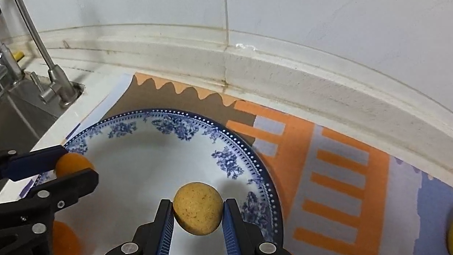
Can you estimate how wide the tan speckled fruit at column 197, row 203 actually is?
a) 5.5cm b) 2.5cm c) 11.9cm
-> b) 2.5cm
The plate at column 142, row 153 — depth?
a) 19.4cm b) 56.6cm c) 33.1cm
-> a) 19.4cm
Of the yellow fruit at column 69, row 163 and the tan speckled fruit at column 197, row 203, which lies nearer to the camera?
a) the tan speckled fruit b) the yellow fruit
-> a) the tan speckled fruit
